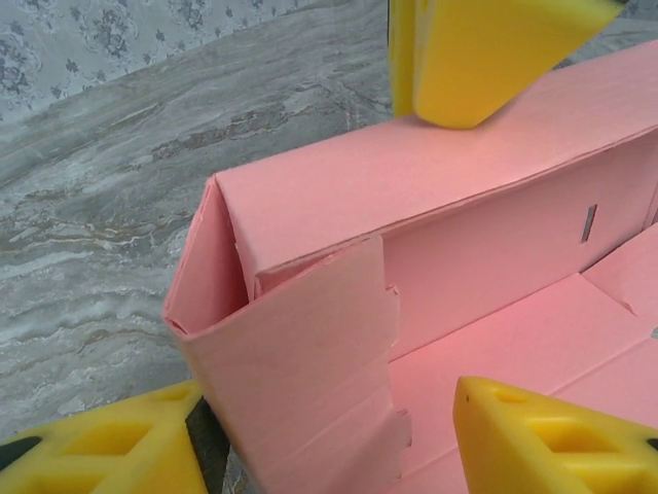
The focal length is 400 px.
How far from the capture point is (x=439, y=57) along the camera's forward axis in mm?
84

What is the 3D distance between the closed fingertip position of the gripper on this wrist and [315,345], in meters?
0.026

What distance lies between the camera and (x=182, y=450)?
0.222 feet

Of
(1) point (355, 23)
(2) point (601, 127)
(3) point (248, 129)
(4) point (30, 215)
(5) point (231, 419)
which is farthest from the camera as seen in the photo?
(1) point (355, 23)

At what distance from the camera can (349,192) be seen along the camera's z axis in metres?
0.082

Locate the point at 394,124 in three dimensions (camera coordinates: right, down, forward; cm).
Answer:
(1.6, -3.2, 10.4)

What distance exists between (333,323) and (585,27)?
0.233ft

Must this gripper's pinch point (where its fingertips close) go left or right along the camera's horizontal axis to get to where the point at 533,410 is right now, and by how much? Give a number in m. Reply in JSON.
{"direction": "right", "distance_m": 0.034}

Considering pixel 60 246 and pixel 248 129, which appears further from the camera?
pixel 248 129

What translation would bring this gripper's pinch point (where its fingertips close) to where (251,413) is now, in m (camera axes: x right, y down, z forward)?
(-0.016, -0.006, -0.022)

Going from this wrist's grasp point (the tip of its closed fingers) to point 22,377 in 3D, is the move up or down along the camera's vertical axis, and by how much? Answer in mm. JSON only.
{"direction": "down", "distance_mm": 21}

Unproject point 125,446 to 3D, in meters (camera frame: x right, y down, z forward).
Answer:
(-0.038, 0.036, 0.072)

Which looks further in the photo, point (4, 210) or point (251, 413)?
point (4, 210)

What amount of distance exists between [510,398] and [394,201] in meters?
0.044

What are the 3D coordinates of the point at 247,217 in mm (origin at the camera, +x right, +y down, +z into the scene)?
(-17, -6, 79)

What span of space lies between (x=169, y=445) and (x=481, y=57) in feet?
0.301

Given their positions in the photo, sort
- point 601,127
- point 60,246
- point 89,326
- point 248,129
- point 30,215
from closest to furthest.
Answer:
point 601,127, point 89,326, point 60,246, point 30,215, point 248,129

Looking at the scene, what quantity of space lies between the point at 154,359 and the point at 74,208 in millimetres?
150

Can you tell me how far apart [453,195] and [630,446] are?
49 mm

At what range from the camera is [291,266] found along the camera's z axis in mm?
69

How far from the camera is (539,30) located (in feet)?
0.245

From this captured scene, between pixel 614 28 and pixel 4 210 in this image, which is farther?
pixel 614 28

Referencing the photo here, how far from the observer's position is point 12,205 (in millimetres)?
275

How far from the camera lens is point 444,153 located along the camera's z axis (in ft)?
0.298

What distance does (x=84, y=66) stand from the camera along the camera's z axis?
453 mm

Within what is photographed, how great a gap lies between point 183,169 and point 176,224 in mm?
66

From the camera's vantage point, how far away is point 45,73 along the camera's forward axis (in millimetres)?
427
